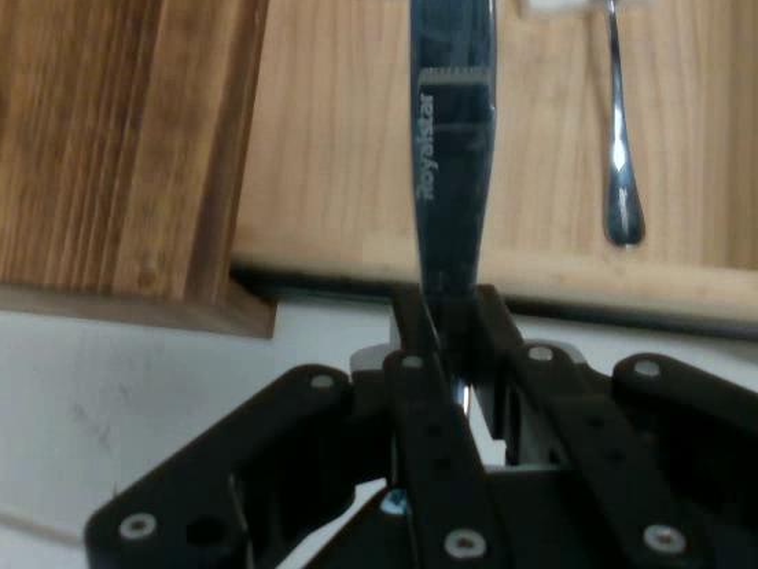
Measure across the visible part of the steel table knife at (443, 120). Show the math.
Real span ≈ 1.7 cm
Edge pixels: (411, 120), (495, 120)
Span in pixels = 495 - 411 = 84 px
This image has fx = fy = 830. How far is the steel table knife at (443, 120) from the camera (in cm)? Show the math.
Distance from the camera = focal length * real span / span in pixels = 830 * 1.7 / 84 = 16.8 cm
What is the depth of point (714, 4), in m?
0.49
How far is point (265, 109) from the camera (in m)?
0.51
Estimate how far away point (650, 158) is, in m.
0.47
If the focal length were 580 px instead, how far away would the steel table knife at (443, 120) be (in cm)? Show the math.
Distance from the camera = focal length * real span / span in pixels = 580 * 1.7 / 84 = 11.7 cm
